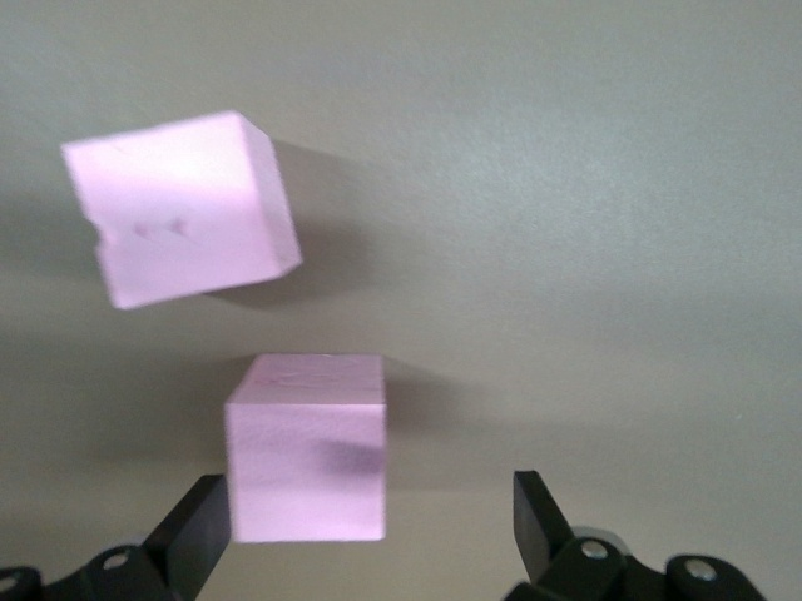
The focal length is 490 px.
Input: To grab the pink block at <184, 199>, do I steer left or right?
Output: Left.
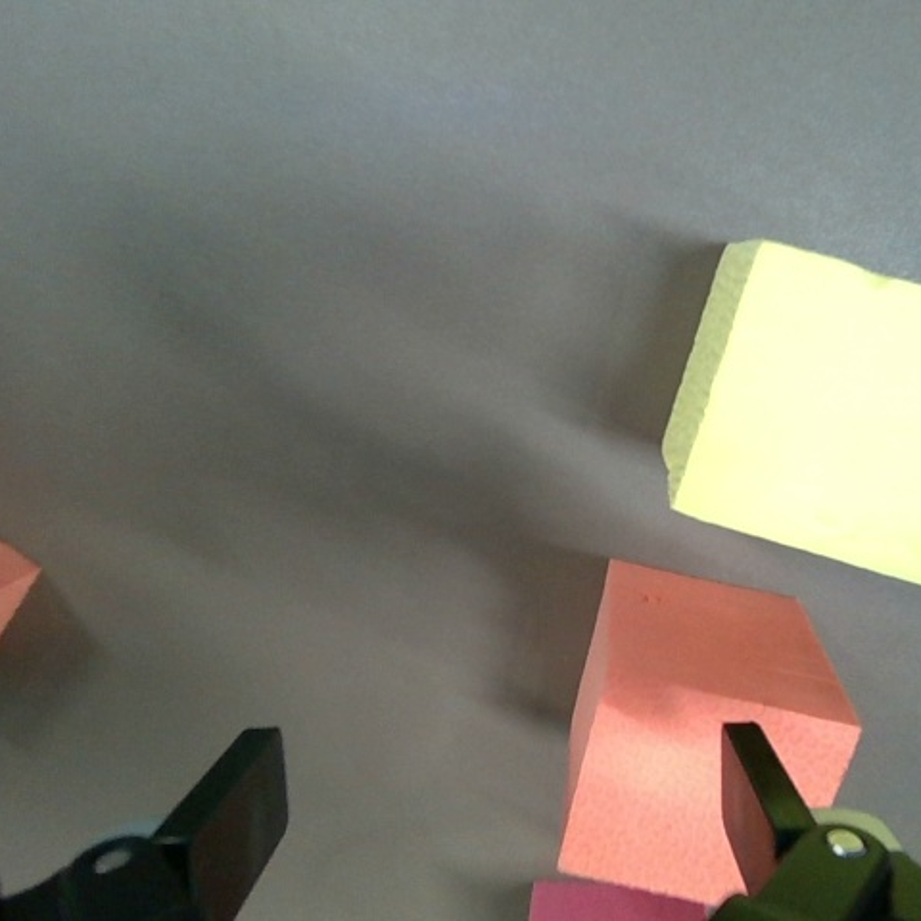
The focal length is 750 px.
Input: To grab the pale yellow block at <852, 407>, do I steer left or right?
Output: Right.
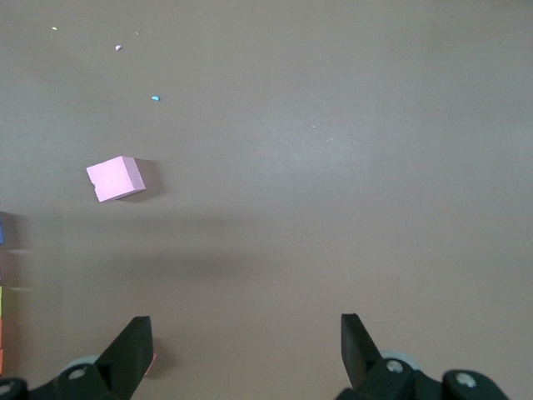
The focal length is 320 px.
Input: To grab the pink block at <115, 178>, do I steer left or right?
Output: Left.
